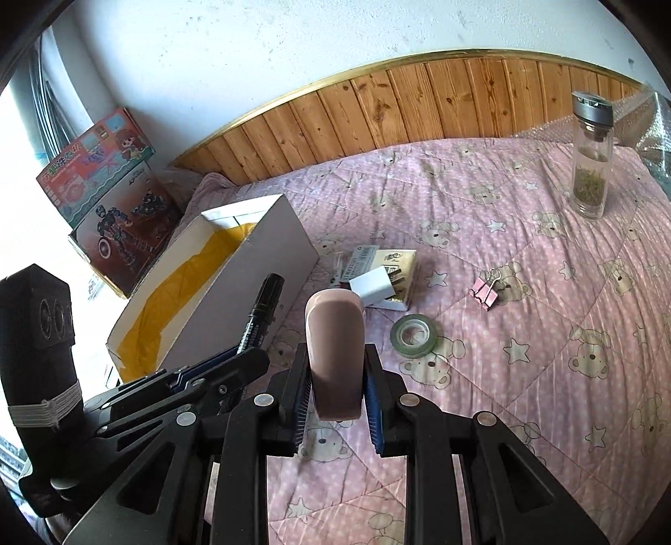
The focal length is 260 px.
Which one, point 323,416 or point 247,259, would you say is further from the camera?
point 247,259

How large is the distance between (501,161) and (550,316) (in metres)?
0.36

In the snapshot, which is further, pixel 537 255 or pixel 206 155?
pixel 206 155

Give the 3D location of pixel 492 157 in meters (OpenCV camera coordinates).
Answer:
(0.323, -0.262, 0.411)

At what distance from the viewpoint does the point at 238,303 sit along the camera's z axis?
26.8 cm

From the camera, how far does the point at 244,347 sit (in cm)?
15.2

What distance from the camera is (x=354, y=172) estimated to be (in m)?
0.57

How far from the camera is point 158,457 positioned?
0.158 ft

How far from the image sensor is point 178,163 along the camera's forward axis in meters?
0.81

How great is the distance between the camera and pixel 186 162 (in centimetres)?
80.6

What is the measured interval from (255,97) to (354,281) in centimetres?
64.4

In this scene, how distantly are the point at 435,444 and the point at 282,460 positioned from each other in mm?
217

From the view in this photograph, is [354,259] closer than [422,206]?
Yes

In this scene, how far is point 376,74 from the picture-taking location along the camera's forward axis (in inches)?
17.40

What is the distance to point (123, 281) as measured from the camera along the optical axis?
0.67m

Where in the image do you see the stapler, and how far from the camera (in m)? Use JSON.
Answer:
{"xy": [334, 352], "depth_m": 0.098}

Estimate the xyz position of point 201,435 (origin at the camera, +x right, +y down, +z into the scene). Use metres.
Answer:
(-0.043, 0.049, 0.065)

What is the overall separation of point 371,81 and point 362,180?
25.9cm
